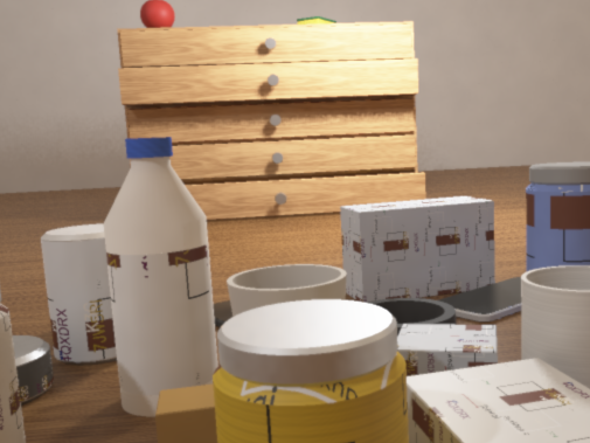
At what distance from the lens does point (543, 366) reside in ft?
1.25

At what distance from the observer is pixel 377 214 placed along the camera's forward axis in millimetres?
689

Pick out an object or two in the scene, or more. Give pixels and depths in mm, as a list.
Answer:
- box [417, 248]: 704 mm
- can [78, 295]: 556 mm
- block [187, 430]: 367 mm
- mug [588, 327]: 380 mm

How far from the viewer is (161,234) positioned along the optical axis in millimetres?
436

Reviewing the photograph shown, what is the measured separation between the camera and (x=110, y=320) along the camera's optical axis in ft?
1.85

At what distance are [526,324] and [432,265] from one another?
0.30 metres

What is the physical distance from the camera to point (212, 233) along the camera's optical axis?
1318 mm

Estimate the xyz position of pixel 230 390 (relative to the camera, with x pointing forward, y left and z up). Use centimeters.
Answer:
(25.7, 2.4, -6.5)

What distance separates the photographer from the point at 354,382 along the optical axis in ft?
0.81

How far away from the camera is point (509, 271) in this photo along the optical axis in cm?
81.0

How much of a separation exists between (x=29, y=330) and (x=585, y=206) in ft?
1.78

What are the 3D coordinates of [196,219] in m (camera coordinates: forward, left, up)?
(0.453, 0.065, 0.001)

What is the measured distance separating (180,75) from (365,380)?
4.348ft

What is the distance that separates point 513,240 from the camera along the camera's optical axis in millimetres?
1033
